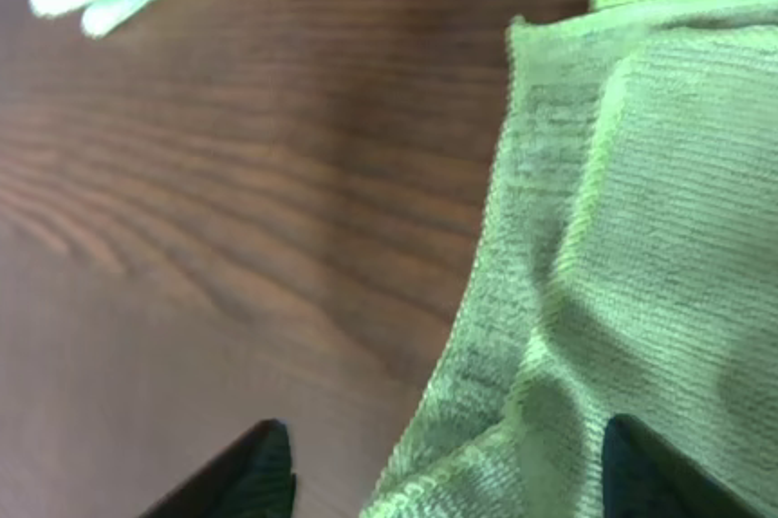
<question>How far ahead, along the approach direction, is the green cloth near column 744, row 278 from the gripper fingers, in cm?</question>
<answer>2.4 centimetres</answer>
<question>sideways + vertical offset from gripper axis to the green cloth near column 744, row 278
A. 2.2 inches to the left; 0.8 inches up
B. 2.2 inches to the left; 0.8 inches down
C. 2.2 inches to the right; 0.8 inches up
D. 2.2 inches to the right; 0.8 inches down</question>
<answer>C</answer>
